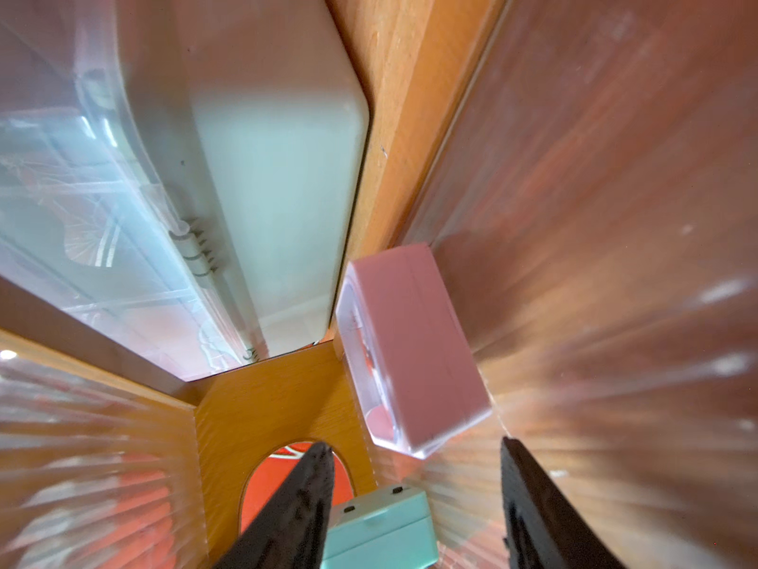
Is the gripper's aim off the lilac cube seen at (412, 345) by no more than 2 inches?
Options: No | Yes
Yes

